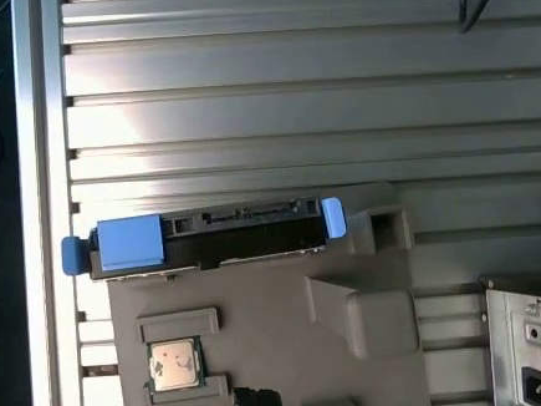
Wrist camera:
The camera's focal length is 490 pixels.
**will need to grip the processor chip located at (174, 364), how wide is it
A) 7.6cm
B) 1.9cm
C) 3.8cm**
C)

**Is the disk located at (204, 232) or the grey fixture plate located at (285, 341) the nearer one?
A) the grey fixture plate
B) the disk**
B)

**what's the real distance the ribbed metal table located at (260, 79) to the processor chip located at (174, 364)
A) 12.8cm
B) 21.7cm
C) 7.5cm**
B)

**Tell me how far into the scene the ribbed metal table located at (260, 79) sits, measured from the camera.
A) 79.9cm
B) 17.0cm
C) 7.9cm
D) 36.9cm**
D)

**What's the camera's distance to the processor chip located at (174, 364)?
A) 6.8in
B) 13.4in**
B)

